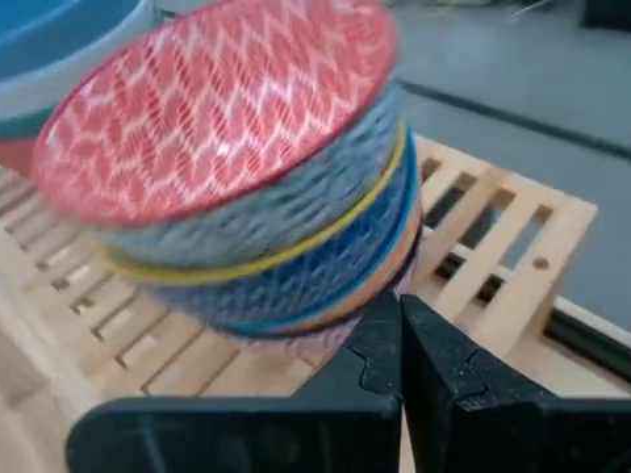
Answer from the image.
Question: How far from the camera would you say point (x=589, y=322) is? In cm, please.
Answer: The camera is separated from point (x=589, y=322) by 34.1cm.

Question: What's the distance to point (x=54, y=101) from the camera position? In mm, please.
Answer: The distance from the camera to point (x=54, y=101) is 249mm.

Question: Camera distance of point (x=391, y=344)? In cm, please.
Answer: Point (x=391, y=344) appears at a camera distance of 7.4cm.

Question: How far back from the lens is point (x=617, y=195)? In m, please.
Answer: The camera sees point (x=617, y=195) at a depth of 1.340m.

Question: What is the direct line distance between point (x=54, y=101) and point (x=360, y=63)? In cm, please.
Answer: Point (x=54, y=101) and point (x=360, y=63) are 19.5cm apart.

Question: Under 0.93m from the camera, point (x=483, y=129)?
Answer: nope

